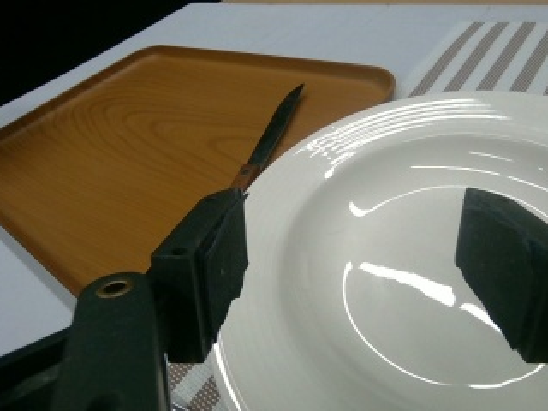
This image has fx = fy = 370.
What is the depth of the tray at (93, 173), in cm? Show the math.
Actual span ≈ 28.0 cm
Edges: (12, 234), (313, 60)
Span in pixels = √((313 − 12)² + (234 − 60)²) = 348 px
Depth = focal length × actual span ÷ span in pixels = 370 × 28.0 ÷ 348 = 29.8 cm
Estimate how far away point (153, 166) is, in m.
0.293
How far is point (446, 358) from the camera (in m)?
0.145
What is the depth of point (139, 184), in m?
0.281
